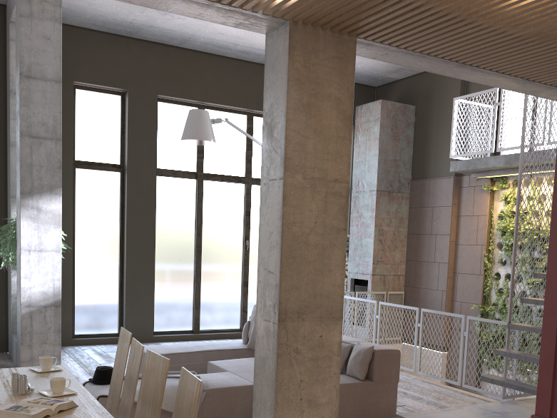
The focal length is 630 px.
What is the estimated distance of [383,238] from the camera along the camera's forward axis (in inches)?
465

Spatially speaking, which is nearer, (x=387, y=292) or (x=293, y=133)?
(x=293, y=133)

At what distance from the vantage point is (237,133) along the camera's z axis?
12.1 metres

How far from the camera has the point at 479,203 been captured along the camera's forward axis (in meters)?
10.7

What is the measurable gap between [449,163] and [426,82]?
1.72 meters

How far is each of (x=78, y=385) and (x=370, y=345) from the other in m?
3.41

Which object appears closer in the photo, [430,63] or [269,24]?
[269,24]

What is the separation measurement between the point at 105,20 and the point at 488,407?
794cm

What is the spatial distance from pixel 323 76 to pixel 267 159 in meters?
0.65

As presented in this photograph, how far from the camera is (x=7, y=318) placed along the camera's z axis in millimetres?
9562

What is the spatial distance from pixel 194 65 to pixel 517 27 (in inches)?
317

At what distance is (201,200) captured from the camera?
11.6 m

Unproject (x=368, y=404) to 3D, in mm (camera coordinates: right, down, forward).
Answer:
(917, 1978, 6152)

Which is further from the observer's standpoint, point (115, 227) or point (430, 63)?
point (115, 227)

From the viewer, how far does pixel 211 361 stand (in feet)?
23.4

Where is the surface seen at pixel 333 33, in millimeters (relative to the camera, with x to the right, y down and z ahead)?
(368, -1146, 4381)

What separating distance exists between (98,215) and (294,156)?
288 inches

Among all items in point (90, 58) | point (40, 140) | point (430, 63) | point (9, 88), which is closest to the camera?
point (430, 63)

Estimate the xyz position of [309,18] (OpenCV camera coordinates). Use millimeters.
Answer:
(198, -1184, 4190)

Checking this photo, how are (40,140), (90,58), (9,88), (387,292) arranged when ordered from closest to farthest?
(40,140), (9,88), (90,58), (387,292)

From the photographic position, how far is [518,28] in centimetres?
415

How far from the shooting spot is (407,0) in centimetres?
380

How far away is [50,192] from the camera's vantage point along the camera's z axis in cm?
835
